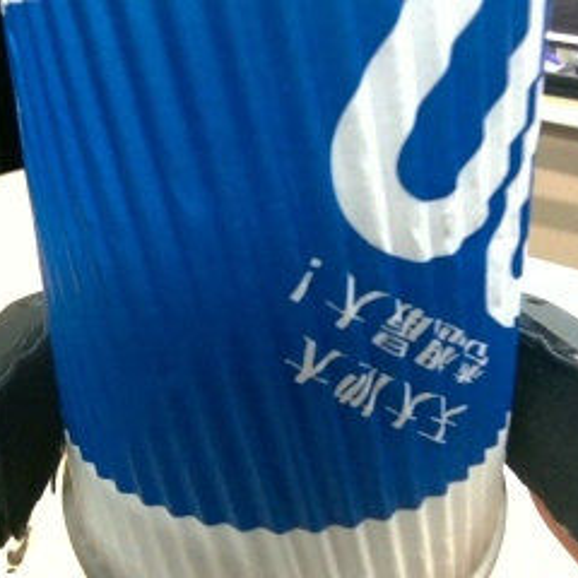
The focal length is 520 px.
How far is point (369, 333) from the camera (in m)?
0.05
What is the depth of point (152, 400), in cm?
5.5
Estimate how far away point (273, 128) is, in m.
0.05
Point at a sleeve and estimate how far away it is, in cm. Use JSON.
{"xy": [268, 258], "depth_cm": 5.0}
